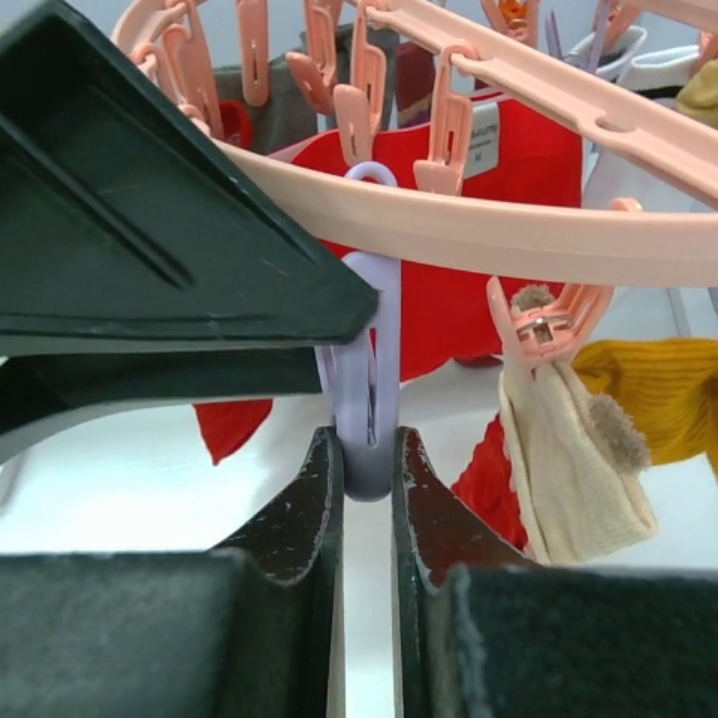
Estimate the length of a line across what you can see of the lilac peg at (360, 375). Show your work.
True span ≈ 1.8 cm
Edge pixels: (320, 375), (398, 376)
Span in pixels = sqrt((398 - 320)^2 + (376 - 375)^2) = 78 px
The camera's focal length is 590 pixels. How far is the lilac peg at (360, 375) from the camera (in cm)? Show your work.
Distance from the camera = focal length * true span / span in pixels = 590 * 1.8 / 78 = 13.6 cm
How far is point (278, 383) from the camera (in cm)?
15.6
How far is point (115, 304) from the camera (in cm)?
11.1
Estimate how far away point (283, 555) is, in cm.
7.3
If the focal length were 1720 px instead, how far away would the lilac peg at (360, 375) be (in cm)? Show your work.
Distance from the camera = focal length * true span / span in pixels = 1720 * 1.8 / 78 = 39.7 cm
